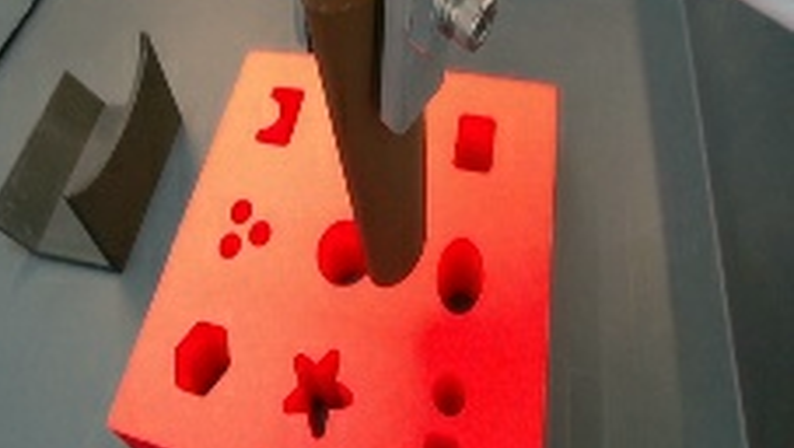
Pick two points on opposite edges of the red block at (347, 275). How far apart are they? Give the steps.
Physical size ~ 22.6 cm
Edge pixels: (186, 218), (546, 347)
Size in pixels = sqrt((546 - 186)**2 + (347 - 218)**2) = 382 px
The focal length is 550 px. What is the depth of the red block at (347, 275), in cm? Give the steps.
Distance = focal length * physical size / size in pixels = 550 * 22.6 / 382 = 32.5 cm
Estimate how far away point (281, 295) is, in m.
0.325
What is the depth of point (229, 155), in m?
0.382
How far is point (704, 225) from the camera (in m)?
0.355
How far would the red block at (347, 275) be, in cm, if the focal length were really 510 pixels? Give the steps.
Distance = focal length * physical size / size in pixels = 510 * 22.6 / 382 = 30.2 cm
